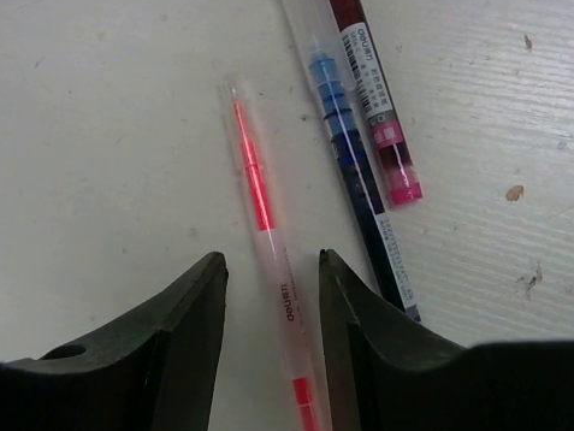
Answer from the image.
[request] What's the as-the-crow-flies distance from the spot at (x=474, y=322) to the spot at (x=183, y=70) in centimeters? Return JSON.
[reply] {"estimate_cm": 12.9}
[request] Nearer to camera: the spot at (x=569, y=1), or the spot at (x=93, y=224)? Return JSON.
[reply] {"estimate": "spot at (x=569, y=1)"}
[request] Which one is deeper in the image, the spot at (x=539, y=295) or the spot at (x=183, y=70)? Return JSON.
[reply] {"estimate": "spot at (x=183, y=70)"}
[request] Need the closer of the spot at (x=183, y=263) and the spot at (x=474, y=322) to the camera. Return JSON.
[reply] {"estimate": "spot at (x=474, y=322)"}
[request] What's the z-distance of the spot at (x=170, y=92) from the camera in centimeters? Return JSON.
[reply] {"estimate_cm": 17.0}
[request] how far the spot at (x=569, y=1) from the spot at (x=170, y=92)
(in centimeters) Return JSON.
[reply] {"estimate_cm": 13.3}
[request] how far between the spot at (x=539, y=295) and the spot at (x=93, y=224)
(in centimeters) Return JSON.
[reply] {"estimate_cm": 15.4}
